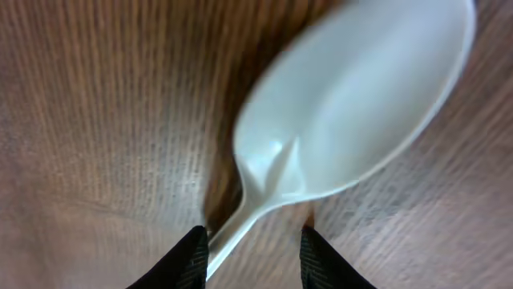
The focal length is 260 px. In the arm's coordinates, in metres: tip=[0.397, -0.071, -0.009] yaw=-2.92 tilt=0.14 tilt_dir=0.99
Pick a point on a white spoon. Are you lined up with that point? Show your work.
White spoon: at (353, 105)
Where the gripper would land: (254, 230)
Gap right in the image ≈ 0.026 m
Gap up in the image ≈ 0.052 m
Image right, in the arm's axes = (cos(yaw), sin(yaw)) = (cos(-2.92), sin(-2.92)) = (-0.976, -0.220)
Image up, in the arm's axes = (-sin(yaw), cos(yaw)) = (0.220, -0.976)
Move = gap right × image right + gap up × image up = 0.026 × (-0.976, -0.220) + 0.052 × (0.220, -0.976) = (-0.014, -0.056) m
New position = tip + move = (0.397, -0.071) + (-0.014, -0.056) = (0.383, -0.127) m
Distance to move = √((-0.014)² + (-0.056)²) = 0.058 m
Lined up (within 0.02 m)? 0.058 ≥ 0.02, so no
